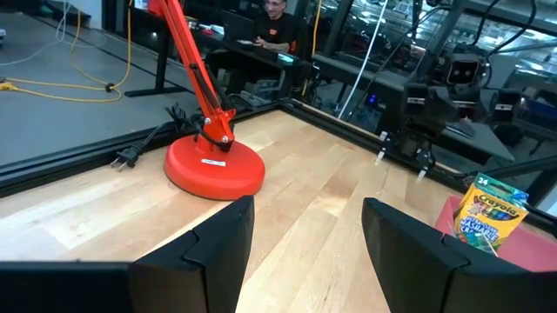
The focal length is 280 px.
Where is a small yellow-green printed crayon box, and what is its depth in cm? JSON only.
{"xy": [492, 212], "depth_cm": 41.5}
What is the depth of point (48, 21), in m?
4.04
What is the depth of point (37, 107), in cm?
208.5
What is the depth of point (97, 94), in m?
2.57
